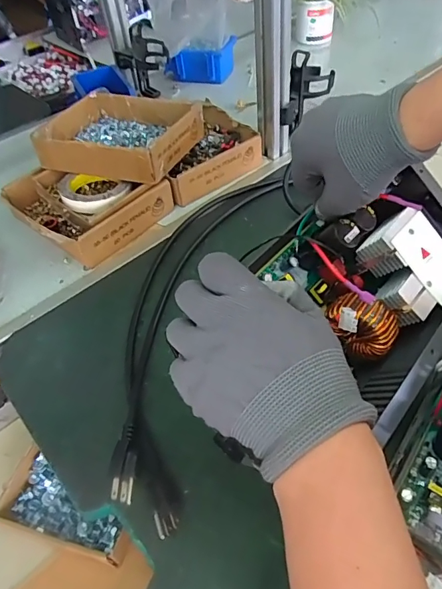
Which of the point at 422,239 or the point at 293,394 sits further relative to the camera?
the point at 422,239

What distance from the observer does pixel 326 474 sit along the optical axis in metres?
0.207

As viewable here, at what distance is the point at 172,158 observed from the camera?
64.9 cm

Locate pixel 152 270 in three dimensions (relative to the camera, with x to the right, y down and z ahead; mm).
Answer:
(-94, -32, 598)

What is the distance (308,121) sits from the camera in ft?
1.131

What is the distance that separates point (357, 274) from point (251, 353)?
202 mm

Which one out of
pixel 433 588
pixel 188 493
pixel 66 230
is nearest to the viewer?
pixel 433 588

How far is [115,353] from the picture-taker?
0.516m

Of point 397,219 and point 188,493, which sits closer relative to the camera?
point 397,219

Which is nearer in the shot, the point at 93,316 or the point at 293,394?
the point at 293,394

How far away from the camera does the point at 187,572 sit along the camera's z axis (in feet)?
1.184

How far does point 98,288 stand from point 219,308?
0.380 m

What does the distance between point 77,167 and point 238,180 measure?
0.832 ft

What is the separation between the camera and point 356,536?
19.3cm

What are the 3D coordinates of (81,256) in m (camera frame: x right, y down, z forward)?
(-0.191, -0.052, 0.601)

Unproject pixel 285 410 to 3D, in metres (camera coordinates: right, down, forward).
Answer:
(0.033, 0.060, 0.225)

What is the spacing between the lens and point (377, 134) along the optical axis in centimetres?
30.6

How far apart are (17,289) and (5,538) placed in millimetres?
310

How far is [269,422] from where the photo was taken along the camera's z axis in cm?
22.8

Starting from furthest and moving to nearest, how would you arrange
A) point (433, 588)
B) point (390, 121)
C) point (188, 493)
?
1. point (188, 493)
2. point (390, 121)
3. point (433, 588)

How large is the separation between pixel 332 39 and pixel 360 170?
3.221ft

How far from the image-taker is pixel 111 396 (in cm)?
48.2

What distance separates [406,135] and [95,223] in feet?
1.406
